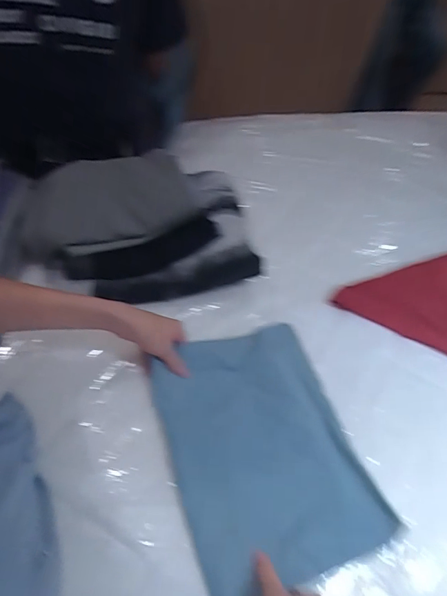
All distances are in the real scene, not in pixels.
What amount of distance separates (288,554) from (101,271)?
0.463 meters

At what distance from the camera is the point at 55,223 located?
610 millimetres

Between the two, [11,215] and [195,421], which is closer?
[195,421]

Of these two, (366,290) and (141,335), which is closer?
(141,335)

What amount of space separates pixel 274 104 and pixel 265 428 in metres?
0.898

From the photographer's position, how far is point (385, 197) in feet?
2.850

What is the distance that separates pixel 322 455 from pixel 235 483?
119mm

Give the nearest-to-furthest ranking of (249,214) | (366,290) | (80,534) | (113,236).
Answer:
(80,534) < (113,236) < (366,290) < (249,214)

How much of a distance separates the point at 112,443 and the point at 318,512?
27.5 cm

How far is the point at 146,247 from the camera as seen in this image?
2.092 feet

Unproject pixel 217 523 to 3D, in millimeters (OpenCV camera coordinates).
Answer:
(-7, 268, 460)

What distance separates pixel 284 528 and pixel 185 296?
0.358 meters

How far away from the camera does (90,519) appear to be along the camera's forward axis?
18.29 inches

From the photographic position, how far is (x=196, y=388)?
548 millimetres

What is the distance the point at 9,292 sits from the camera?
0.440 meters

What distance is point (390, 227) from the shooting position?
2.628 feet

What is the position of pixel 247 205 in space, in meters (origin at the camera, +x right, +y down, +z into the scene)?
(0.051, -0.194, 0.809)

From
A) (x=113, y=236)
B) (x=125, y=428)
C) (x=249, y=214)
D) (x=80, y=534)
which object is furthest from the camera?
(x=249, y=214)

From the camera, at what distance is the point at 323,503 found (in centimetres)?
47.3

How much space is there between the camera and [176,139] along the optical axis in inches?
37.97

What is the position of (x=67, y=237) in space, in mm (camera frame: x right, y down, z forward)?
(-236, -91, 586)

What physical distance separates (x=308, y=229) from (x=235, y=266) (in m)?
0.231

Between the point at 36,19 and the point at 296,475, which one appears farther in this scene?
the point at 36,19
